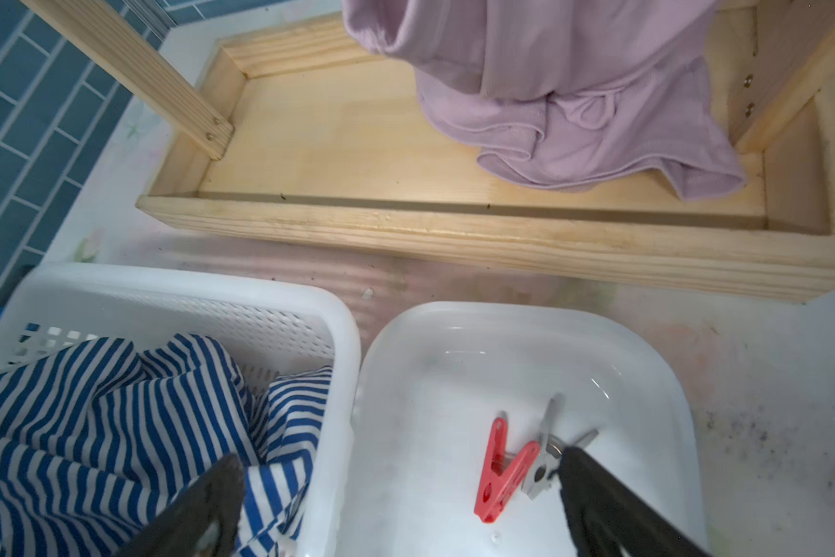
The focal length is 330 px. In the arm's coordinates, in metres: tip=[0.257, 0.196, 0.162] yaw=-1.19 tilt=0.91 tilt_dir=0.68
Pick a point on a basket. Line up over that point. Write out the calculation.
Basket: pixel (285, 328)
Where the gripper would land: (470, 443)
Gap right in the image: about -0.112 m
Gap up in the image: about 0.065 m
Image right, in the arm's axes = (cos(yaw), sin(yaw)) = (cos(-1.19), sin(-1.19)) = (0.372, -0.928)
Image up, in the arm's axes = (-sin(yaw), cos(yaw)) = (0.928, 0.372)
Move = gap right * image right + gap up * image up = -0.112 * (0.372, -0.928) + 0.065 * (0.928, 0.372) = (0.019, 0.128) m
Target = tip + move = (0.257, 0.196) + (0.019, 0.128) = (0.276, 0.324) m
Distance to move = sqrt(0.019^2 + 0.128^2) = 0.129 m
Already lined up (within 0.02 m)? 0.129 >= 0.02, so no
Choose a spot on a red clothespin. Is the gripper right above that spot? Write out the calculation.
Red clothespin: pixel (500, 479)
Where the gripper would land: (470, 443)
Gap right in the image: about 0.018 m
Gap up in the image: about -0.018 m
Image right, in the arm's axes = (cos(yaw), sin(yaw)) = (cos(-1.19), sin(-1.19)) = (0.372, -0.928)
Image up, in the arm's axes = (-sin(yaw), cos(yaw)) = (0.928, 0.372)
Move = gap right * image right + gap up * image up = 0.018 * (0.372, -0.928) + (-0.018) * (0.928, 0.372) = (-0.010, -0.023) m
Target = tip + move = (0.257, 0.196) + (-0.010, -0.023) = (0.247, 0.173) m
Distance to move = sqrt((-0.010)^2 + (-0.023)^2) = 0.025 m
Lined up (within 0.02 m)? 0.025 >= 0.02, so no
